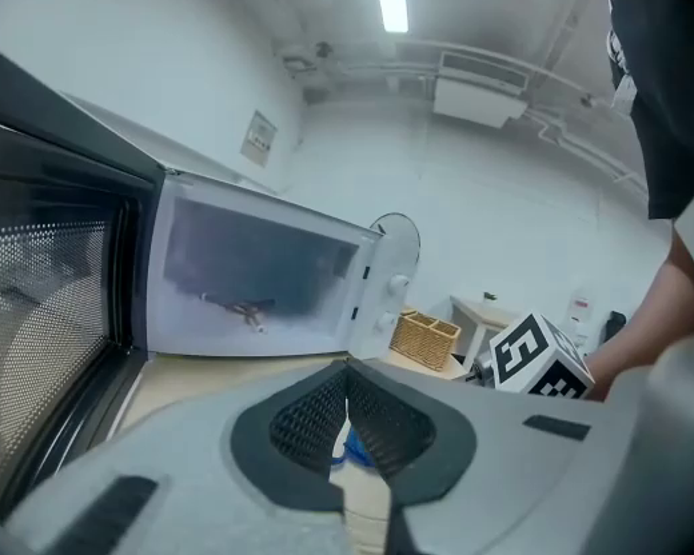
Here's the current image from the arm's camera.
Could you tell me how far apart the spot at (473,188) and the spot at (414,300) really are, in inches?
About 58.9 in
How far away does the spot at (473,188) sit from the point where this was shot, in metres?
About 2.033 m
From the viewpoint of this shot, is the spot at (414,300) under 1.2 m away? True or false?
False
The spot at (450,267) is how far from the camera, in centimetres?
About 217.0 cm
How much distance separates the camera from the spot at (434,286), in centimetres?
About 222.5 cm
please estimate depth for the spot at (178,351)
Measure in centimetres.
About 22.1 cm
